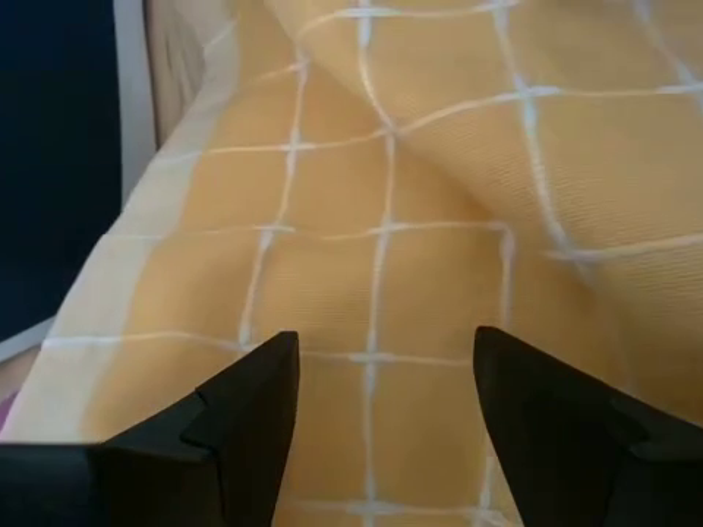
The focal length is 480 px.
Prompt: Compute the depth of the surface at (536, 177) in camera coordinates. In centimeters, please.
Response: 11.4cm

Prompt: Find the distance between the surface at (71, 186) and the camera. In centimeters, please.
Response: 17.8cm

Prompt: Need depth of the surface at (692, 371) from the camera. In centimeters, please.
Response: 10.4cm

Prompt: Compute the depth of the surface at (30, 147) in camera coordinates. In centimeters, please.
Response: 16.5cm

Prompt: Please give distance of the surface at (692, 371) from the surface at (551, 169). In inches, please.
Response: 2.2in

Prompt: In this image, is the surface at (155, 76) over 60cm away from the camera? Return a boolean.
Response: False

